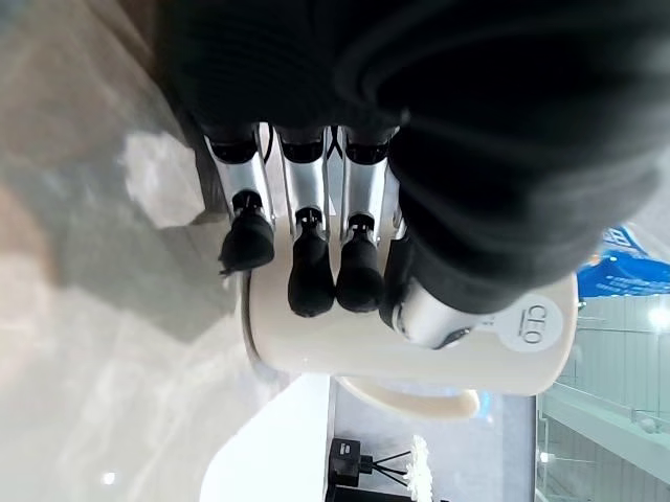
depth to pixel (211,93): 2.9in.
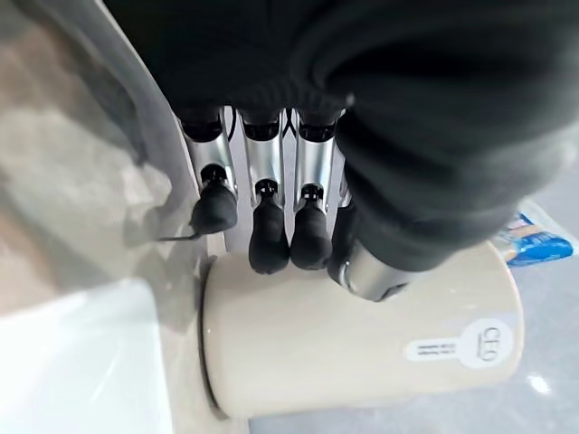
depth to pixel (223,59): 2.6in.
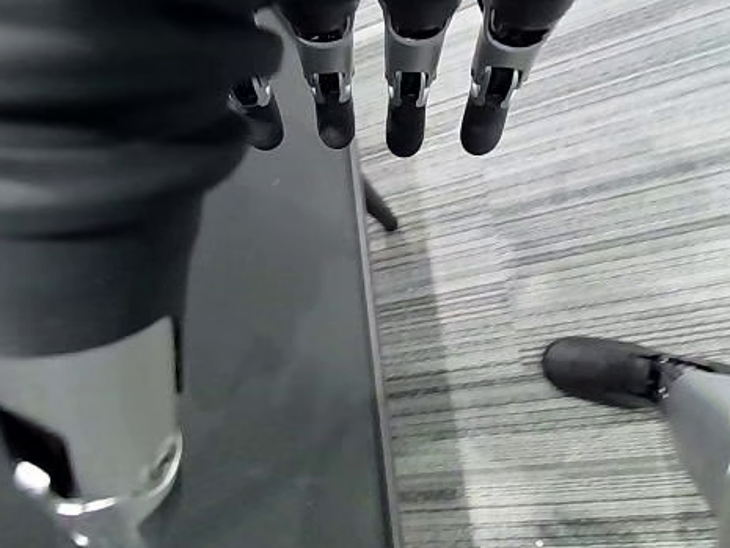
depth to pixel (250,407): 8.8in.
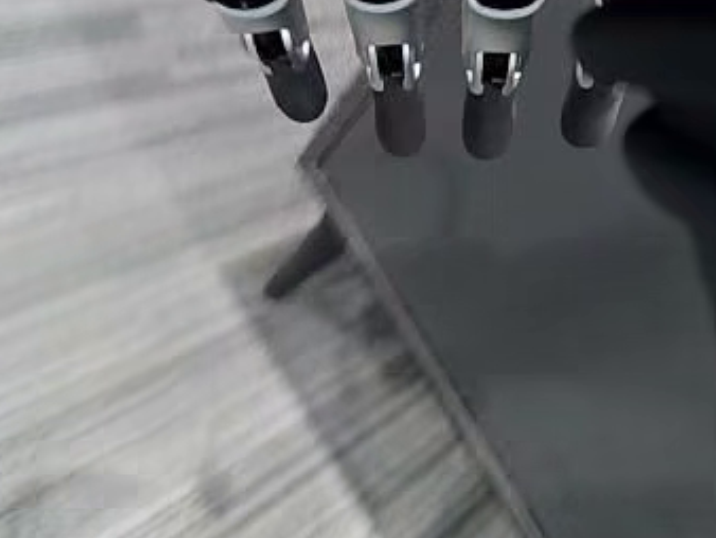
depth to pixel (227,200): 27.4in.
